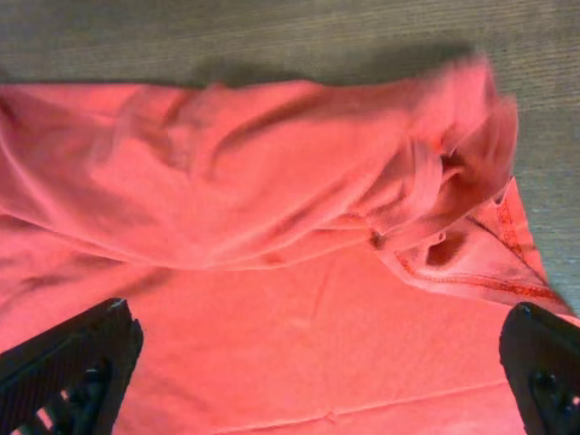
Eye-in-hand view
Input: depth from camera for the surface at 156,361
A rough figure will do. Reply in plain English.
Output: Looking through the camera, the surface at 156,361 is about 11 in away.
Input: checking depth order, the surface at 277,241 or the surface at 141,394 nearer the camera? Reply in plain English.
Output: Of the surface at 277,241 and the surface at 141,394, the shallower in depth is the surface at 277,241.
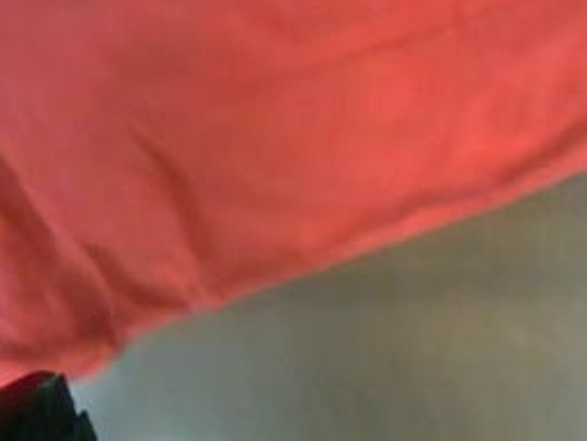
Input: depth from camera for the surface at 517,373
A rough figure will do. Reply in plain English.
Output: Looking through the camera, the surface at 517,373 is about 15 in away.
